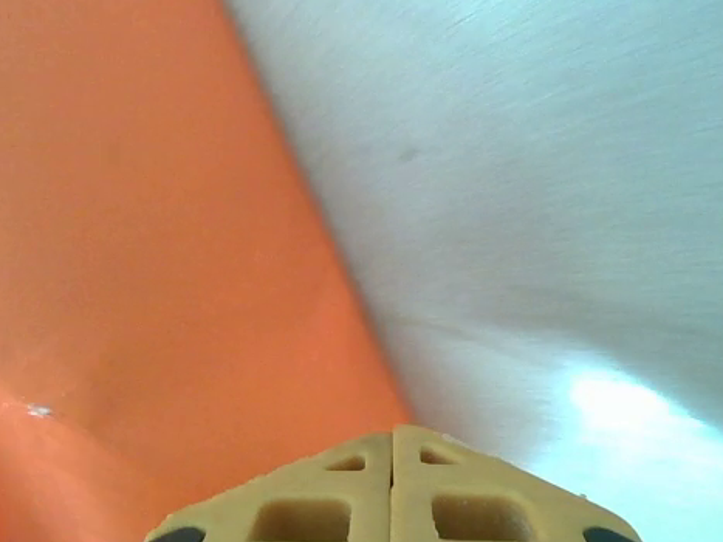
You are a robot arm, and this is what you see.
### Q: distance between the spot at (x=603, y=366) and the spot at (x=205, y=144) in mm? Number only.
89

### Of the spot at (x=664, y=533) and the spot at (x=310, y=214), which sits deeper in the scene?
spot at (x=310, y=214)

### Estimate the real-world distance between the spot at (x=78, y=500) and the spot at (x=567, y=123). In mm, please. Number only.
108

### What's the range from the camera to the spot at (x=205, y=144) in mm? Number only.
129

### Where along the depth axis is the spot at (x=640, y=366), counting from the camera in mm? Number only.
96

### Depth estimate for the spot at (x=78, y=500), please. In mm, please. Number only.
115

